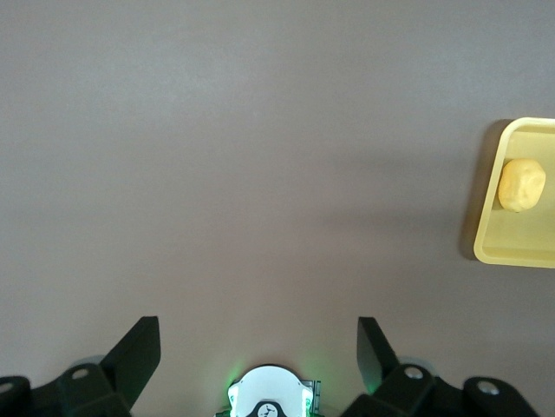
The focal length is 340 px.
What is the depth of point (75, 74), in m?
0.58
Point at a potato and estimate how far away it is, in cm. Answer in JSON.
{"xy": [523, 177], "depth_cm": 54.7}
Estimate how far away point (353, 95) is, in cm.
56.5
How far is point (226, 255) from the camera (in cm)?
65.8
